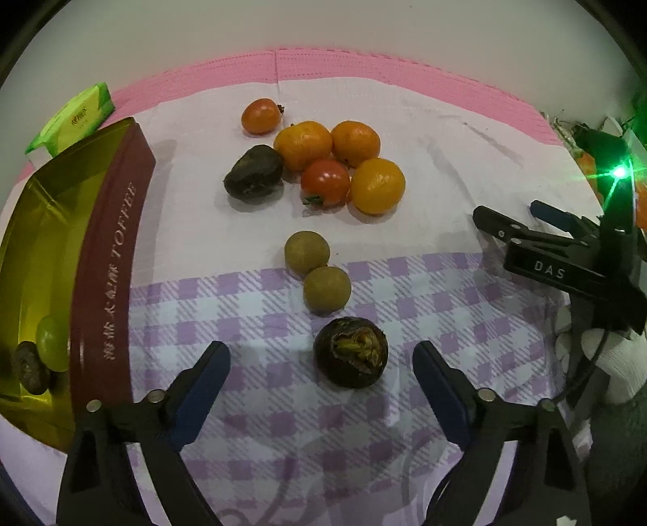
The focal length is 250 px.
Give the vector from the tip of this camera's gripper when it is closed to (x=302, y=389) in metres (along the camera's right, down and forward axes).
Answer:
(-0.010, 0.024, -0.011)

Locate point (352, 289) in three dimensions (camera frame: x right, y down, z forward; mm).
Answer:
(18, 8, 143)

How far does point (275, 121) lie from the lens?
179 millimetres

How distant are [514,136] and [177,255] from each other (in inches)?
18.30

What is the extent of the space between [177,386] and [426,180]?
0.699 ft

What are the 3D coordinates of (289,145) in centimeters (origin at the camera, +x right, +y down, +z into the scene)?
(-2.1, -8.4, 14.5)

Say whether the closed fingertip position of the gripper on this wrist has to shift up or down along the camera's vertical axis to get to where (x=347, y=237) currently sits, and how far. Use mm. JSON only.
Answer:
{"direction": "up", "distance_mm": 58}

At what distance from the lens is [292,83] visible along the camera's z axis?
0.751 feet

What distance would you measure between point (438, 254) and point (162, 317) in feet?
0.595

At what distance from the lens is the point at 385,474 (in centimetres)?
10.4

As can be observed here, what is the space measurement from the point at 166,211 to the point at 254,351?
0.119 meters

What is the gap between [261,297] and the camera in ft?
0.446

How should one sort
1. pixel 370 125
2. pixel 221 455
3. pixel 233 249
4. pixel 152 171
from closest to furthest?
pixel 221 455, pixel 233 249, pixel 152 171, pixel 370 125

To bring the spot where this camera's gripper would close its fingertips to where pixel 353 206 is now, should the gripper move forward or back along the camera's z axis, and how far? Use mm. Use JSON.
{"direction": "forward", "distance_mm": 35}

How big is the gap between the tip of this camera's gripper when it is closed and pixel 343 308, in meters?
0.022

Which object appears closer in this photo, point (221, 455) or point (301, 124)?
point (221, 455)

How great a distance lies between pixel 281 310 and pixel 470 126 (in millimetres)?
300

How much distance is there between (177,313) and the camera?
12.7 centimetres

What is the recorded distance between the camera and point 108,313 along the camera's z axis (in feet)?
0.332

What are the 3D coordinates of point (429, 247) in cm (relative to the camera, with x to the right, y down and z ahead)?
(7.4, -1.9, 16.0)

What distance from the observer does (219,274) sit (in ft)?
0.454

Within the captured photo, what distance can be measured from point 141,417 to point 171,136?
24.1 cm

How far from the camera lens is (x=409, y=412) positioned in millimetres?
119

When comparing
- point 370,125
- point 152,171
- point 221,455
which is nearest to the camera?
point 221,455

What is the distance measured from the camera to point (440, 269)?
0.154m

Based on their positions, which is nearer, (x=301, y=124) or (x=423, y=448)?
(x=423, y=448)
